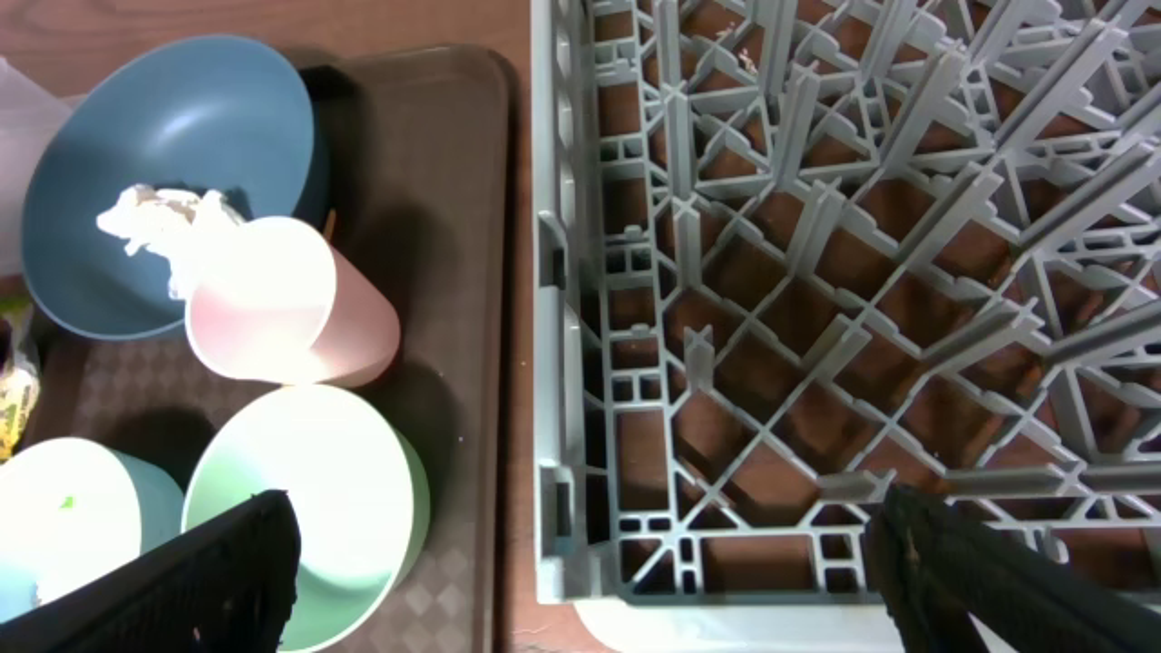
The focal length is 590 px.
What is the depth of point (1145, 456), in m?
0.24
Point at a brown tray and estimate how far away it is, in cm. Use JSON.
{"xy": [412, 106], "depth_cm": 38.3}
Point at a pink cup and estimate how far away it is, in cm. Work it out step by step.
Location: (292, 323)
Edge pixels: (290, 383), (295, 220)
Span in pixels = √((295 − 290)² + (383 − 220)²) = 163 px
True span ≈ 7.5 cm
Distance = focal length × true span / span in pixels = 590 × 7.5 / 163 = 27.1 cm
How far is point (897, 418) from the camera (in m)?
0.26
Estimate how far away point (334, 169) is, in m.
0.38
